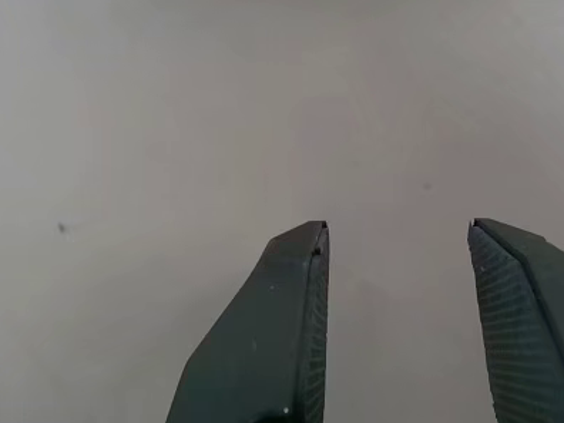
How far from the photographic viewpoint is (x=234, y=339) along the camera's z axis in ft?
0.221

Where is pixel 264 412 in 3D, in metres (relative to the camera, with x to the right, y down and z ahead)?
(-0.002, 0.021, 0.059)

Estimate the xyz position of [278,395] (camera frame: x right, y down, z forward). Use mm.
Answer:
(0, 19, 60)

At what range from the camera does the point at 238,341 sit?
6.7 cm

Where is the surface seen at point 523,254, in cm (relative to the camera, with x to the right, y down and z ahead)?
(3.3, 0.6, 7.4)

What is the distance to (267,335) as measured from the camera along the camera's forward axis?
6.7cm

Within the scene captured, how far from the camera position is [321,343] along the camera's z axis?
0.075 meters

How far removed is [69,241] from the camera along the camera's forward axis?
124 millimetres

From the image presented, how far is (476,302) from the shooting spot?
8.8cm

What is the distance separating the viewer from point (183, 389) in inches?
2.48

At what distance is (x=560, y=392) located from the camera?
57 millimetres

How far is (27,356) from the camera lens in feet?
0.360
